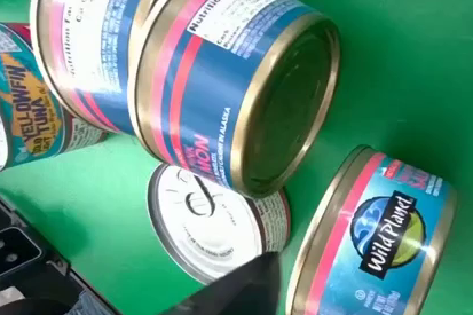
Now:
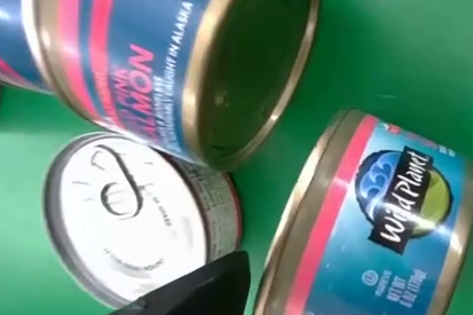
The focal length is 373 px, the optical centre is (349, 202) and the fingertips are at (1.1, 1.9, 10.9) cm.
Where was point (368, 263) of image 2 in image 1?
[358, 285]
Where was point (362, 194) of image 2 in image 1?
[355, 235]
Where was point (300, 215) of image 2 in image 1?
[315, 242]
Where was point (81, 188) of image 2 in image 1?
[172, 194]
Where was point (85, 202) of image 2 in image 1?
[175, 204]
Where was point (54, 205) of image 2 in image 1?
[155, 205]
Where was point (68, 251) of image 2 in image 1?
[166, 237]
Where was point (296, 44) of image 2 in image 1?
[320, 94]
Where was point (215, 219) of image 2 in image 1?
[268, 220]
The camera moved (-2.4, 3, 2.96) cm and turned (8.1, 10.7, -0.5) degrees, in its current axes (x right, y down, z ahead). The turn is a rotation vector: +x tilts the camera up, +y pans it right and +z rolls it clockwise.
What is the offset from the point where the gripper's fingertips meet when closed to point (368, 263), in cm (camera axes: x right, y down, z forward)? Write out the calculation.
In image 1: (358, 285)
Lens distortion: small
Without the rotation = (358, 285) rotated by (-8.1, -10.7, 0.5) degrees = (286, 344)
Parallax in x = 286 - 368 = -82 px
Pixels from centre = 286 - 349 = -63 px
Depth = (focal length × move right - pixels from centre × move ahead) / parallax = (373 × (-2.4) - (-63) × 2.96) / (-82) = (-895.2 - (-186.48)) / (-82) = -708.72 / (-82) = 8.6 cm
Right of the camera = (x - centre x) × depth / focal length = (368 - 349) × 8.6 / 373 = 0.4 cm
Down from the camera = (y - centre y) × depth / focal length = (263 - 202) × 8.6 / 373 = 1.4 cm
From the fingertips = (right, down, depth) - fingertips = (0.4, 1.4, 8.6) - (1.1, 1.9, 10.9) = (-0.7, -0.5, -2.3) cm
If I closed now, would that point be between the fingertips? maybe
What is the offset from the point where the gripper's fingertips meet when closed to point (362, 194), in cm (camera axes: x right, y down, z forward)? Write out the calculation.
In image 1: (355, 235)
Lens distortion: small
Without the rotation = (355, 235) rotated by (-8.1, -10.7, 0.5) degrees = (283, 290)
Parallax in y = 290 - 194 = 96 px
Pixels from centre = 290 - 202 = 88 px
Depth = (focal length × move down - pixels from centre × move ahead) / parallax = (373 × 3 - 88 × 2.96) / 96 = (1119 - 260.48) / 96 = 858.52 / 96 = 8.9 cm
Right of the camera = (x - centre x) × depth / focal length = (362 - 349) × 8.9 / 373 = 0.3 cm
Down from the camera = (y - centre y) × depth / focal length = (194 - 202) × 8.9 / 373 = -0.2 cm
From the fingertips = (right, down, depth) - fingertips = (0.3, -0.2, 8.9) - (1.1, 1.9, 10.9) = (-0.8, -2.1, -2.0) cm
If I closed now, would that point be between the fingertips? no
